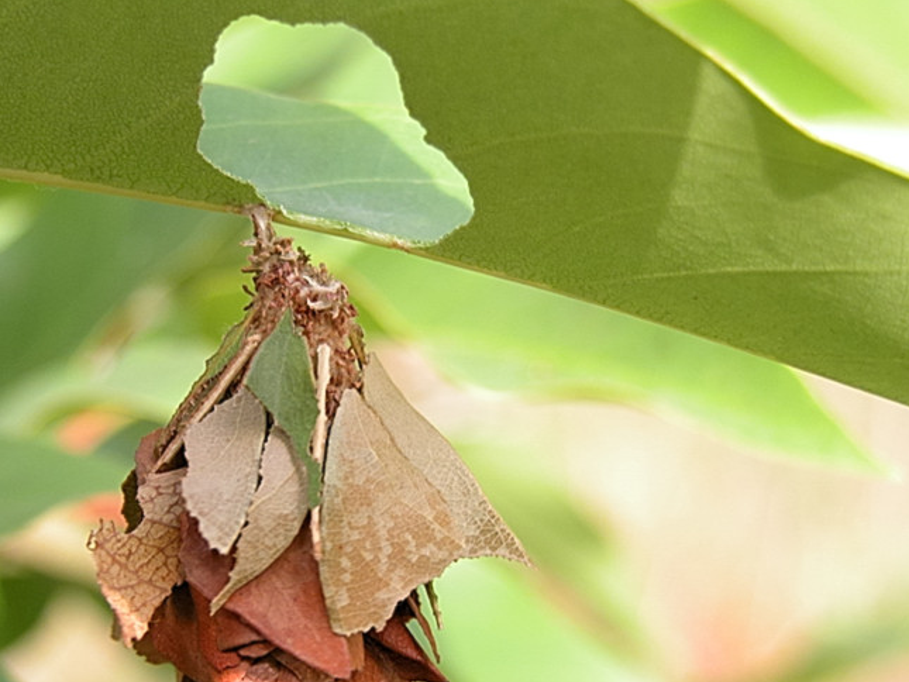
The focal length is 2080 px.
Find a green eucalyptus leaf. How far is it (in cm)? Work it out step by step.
Pixel: (289, 393)
Endpoints: (275, 326), (316, 505)
Size in the image = √((316 - 275)² + (505 - 326)²) = 184 px
True size ≈ 1.2 cm
Distance from the camera = focal length × true size / size in the image = 2080 × 1.2 / 184 = 13.6 cm
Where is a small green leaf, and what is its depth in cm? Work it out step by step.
Pixel: (333, 148)
Endpoints: (203, 83), (471, 216)
Size in the image = √((471 - 203)² + (216 - 83)²) = 299 px
True size ≈ 2.0 cm
Distance from the camera = focal length × true size / size in the image = 2080 × 2.0 / 299 = 13.9 cm
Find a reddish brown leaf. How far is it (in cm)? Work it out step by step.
Pixel: (276, 600)
Endpoints: (185, 537), (351, 660)
Size in the image = √((351 - 185)² + (660 - 537)²) = 207 px
True size ≈ 1.3 cm
Distance from the camera = focal length × true size / size in the image = 2080 × 1.3 / 207 = 13.1 cm
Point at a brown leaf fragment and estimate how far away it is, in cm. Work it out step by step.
Pixel: (378, 522)
Endpoints: (358, 392), (384, 623)
Size in the image = √((384 - 358)² + (623 - 392)²) = 232 px
True size ≈ 1.5 cm
Distance from the camera = focal length × true size / size in the image = 2080 × 1.5 / 232 = 13.4 cm
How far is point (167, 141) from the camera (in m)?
0.138
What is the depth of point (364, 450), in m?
0.134
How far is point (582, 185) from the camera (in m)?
0.137
